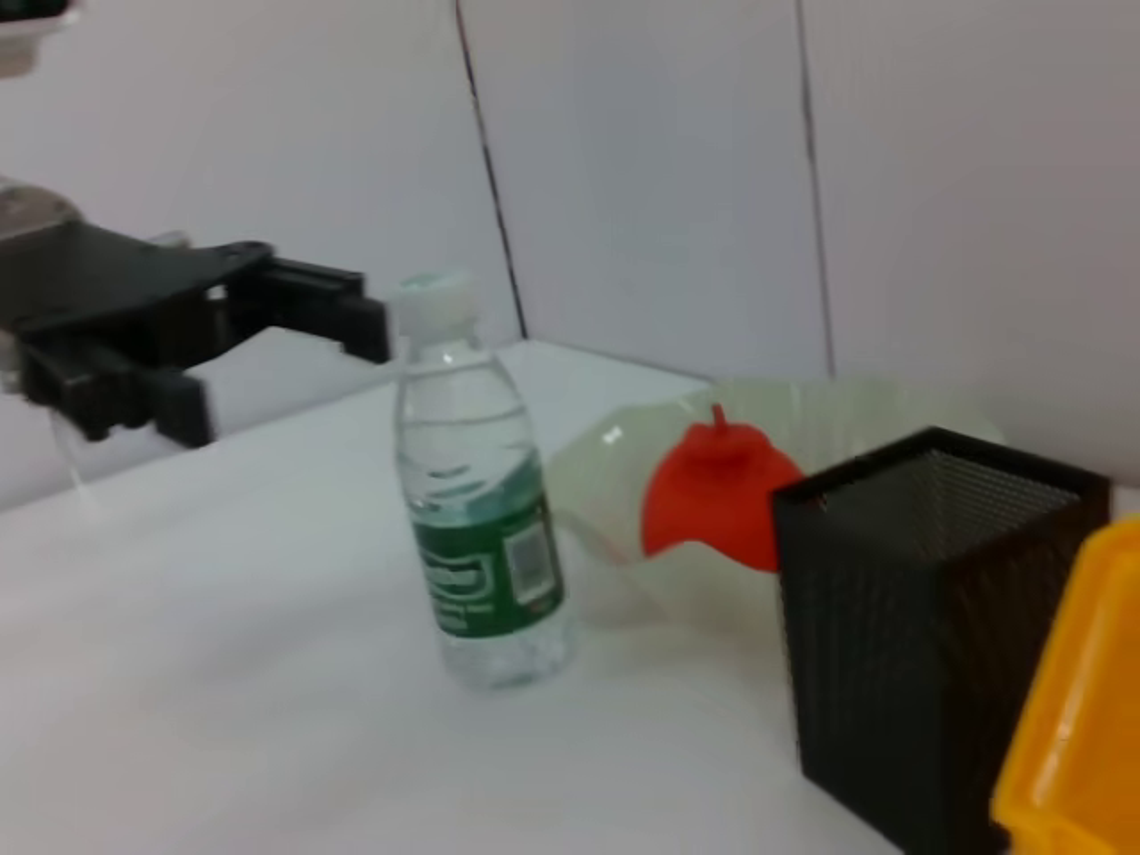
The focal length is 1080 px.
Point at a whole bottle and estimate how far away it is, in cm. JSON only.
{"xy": [481, 553], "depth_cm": 43.8}
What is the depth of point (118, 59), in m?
0.80
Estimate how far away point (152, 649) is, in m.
0.57
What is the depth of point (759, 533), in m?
0.48
